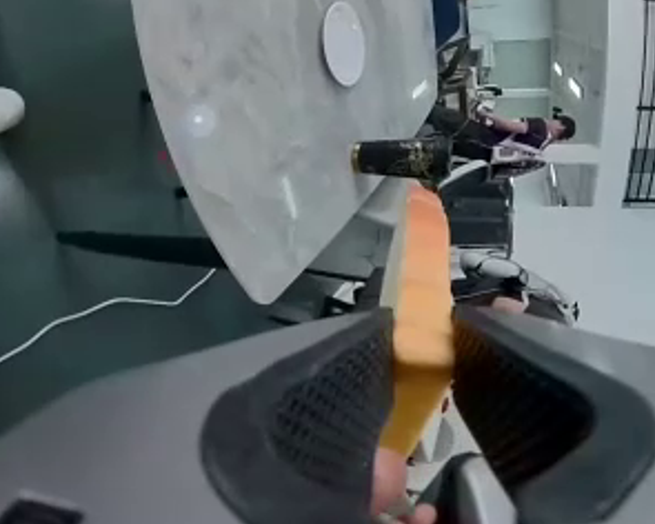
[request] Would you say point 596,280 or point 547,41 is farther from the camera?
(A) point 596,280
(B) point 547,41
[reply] (B)
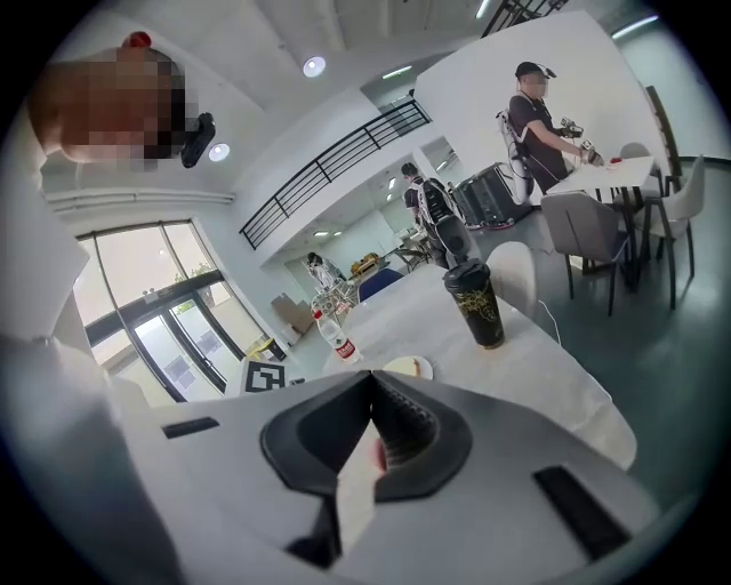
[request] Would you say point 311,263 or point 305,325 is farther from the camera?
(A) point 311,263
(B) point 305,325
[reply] (B)
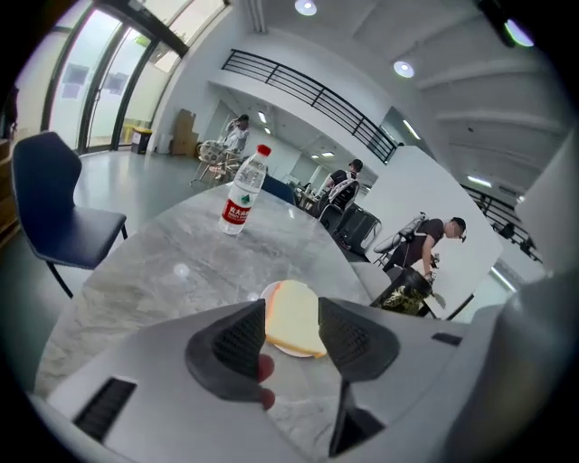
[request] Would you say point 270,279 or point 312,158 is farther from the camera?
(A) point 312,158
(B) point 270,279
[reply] (A)
